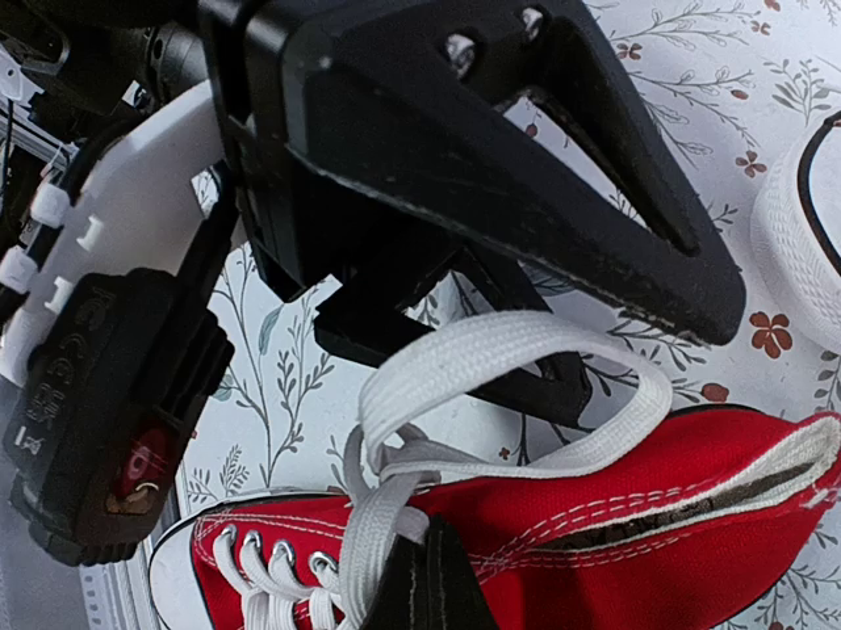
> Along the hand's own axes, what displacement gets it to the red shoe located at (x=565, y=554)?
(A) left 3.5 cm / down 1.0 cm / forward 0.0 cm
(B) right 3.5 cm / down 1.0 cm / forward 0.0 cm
B
